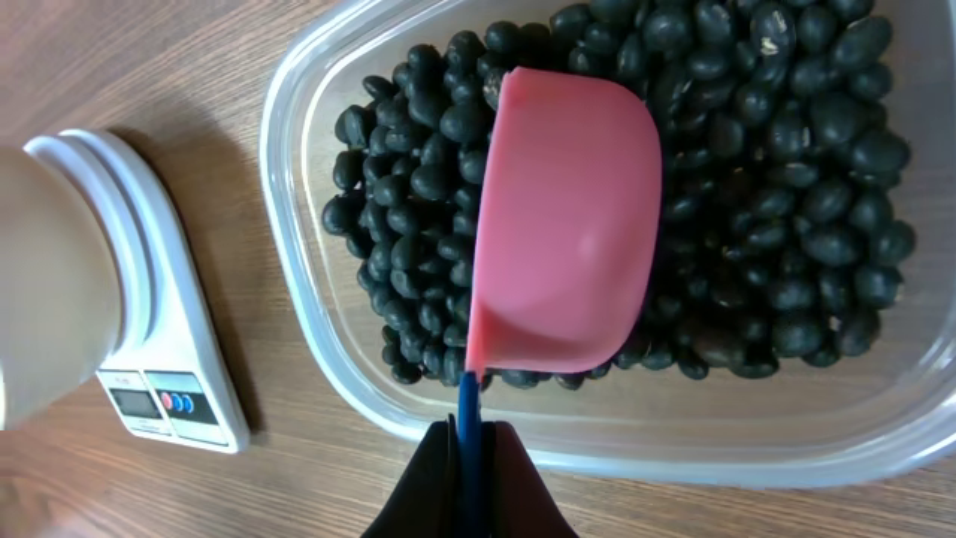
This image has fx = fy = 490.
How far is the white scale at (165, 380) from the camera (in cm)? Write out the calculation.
Real span ≈ 21.4 cm
Opposite edges: (82, 130), (186, 444)
Span in the image = √((186 − 82)² + (444 − 130)²) = 331 px
Distance = focal length × real span / span in the image = 490 × 21.4 / 331 = 31.7 cm
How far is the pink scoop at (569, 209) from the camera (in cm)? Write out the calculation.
Real span ≈ 5.9 cm
Opposite edges: (547, 370), (588, 79)
Span in the image = √((588 − 547)² + (370 − 79)²) = 294 px
Distance = focal length × real span / span in the image = 490 × 5.9 / 294 = 9.8 cm
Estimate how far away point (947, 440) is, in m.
0.078
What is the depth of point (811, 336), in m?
0.096
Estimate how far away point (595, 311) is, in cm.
9.4
